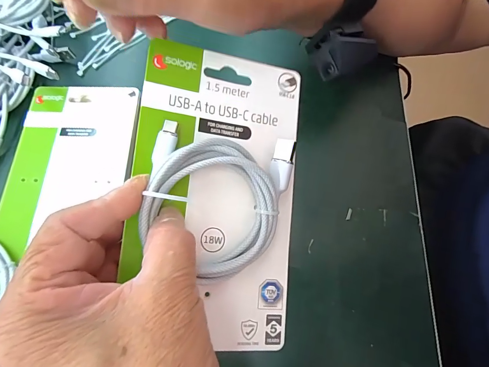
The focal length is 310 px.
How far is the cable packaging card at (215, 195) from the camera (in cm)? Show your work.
Edge pixels: (234, 55), (217, 351)
Physical size ~ 17.5 cm
Apparent size = sqrt((234 - 217)**2 + (351 - 55)**2) = 296 px
Depth = focal length * physical size / apparent size = 310 * 17.5 / 296 = 18.3 cm
